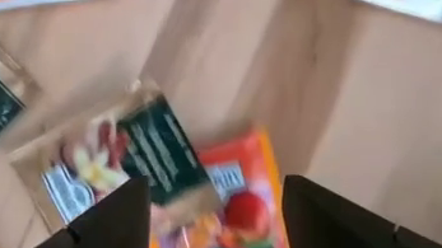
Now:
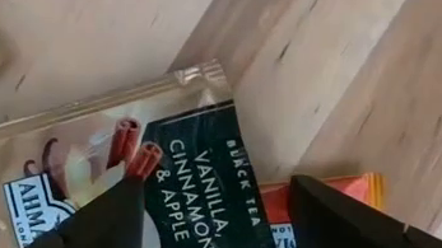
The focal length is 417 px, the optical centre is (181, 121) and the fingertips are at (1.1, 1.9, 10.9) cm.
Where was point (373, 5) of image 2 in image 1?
[249, 30]
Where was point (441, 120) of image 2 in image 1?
[301, 92]
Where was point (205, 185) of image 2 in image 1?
[159, 149]
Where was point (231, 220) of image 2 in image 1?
[179, 168]
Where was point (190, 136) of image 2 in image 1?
[144, 124]
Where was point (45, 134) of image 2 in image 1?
[59, 141]
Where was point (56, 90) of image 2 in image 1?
[67, 109]
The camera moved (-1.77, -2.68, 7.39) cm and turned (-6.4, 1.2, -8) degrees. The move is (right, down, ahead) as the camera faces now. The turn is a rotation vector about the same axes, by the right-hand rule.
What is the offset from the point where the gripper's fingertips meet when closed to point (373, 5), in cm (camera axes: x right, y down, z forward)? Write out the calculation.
Match in image 1: (249, 30)
Lens distortion: small
With the camera's turn undone = (249, 30) rotated by (6.4, -1.2, 8) degrees = (258, -9)
Parallax in x = 258 - 373 = -115 px
Pixels from centre = 258 - 181 = 77 px
Depth = (focal length * move right - pixels from centre * move ahead) / parallax = (417 * (-1.77) - 77 * 7.39) / (-115) = (-738.09 - 569.03) / (-115) = -1307.12 / (-115) = 11.4 cm
Right of the camera = (x - centre x) * depth / focal length = (373 - 181) * 11.4 / 417 = 5.2 cm
Down from the camera = (y - centre y) * depth / focal length = (5 - 121) * 11.4 / 417 = -3.2 cm
From the fingertips = (right, down, depth) - fingertips = (5.2, -3.2, 11.4) - (1.1, 1.9, 10.9) = (4.1, -5.1, 0.5) cm
Between the fingers? no
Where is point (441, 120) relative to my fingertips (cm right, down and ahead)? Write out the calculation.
Match in image 1: (301, 92)
Lens distortion: small
With the camera's turn undone = (301, 92) rotated by (6.4, -1.2, 8) degrees = (299, 62)
Parallax in x = 299 - 441 = -142 px
Pixels from centre = 299 - 181 = 118 px
Depth = (focal length * move right - pixels from centre * move ahead) / parallax = (417 * (-1.77) - 118 * 7.39) / (-142) = (-738.09 - 872.02) / (-142) = -1610.11 / (-142) = 11.3 cm
Right of the camera = (x - centre x) * depth / focal length = (441 - 181) * 11.3 / 417 = 7.0 cm
Down from the camera = (y - centre y) * depth / focal length = (120 - 121) * 11.3 / 417 = 0.0 cm
From the fingertips = (right, down, depth) - fingertips = (7.0, 0.0, 11.3) - (1.1, 1.9, 10.9) = (5.9, -1.9, 0.4) cm
Between the fingers? no
